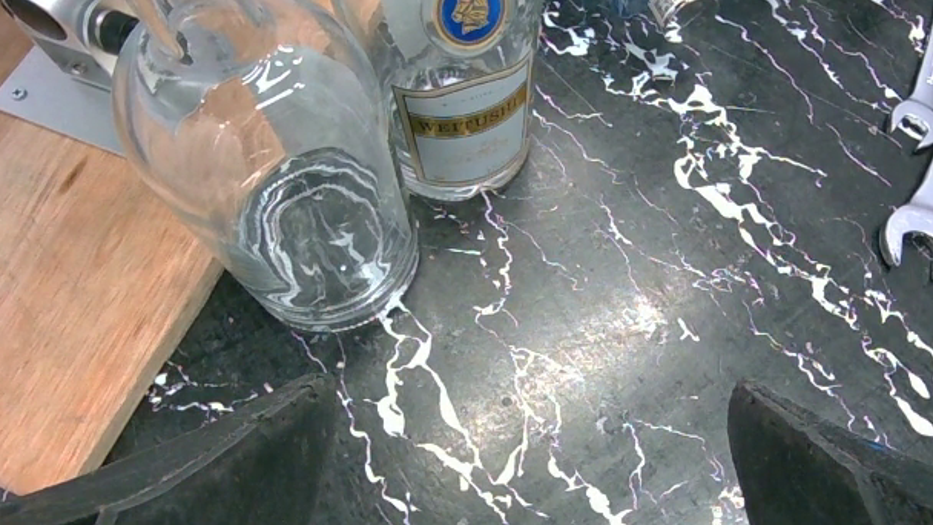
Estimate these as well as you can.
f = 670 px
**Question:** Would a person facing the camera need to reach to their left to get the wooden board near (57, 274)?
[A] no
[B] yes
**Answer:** [A] no

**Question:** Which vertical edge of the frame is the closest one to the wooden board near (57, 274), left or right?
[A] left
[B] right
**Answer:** [A] left

